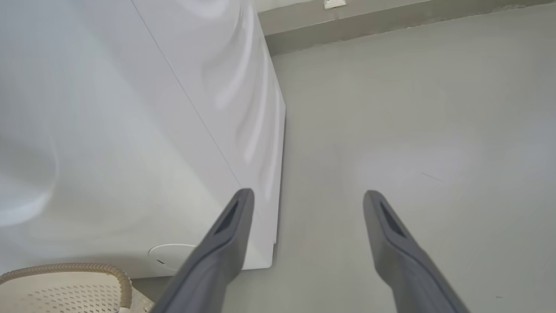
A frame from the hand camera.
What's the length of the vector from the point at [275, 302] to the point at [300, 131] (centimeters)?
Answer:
29.1 centimeters
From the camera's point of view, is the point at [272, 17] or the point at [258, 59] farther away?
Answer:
the point at [272, 17]
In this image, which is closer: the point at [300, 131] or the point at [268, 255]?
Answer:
the point at [268, 255]
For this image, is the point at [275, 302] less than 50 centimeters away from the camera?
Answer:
yes
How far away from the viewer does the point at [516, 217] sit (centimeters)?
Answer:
32.0 centimeters
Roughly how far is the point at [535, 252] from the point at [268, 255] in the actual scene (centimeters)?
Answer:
31.4 centimeters
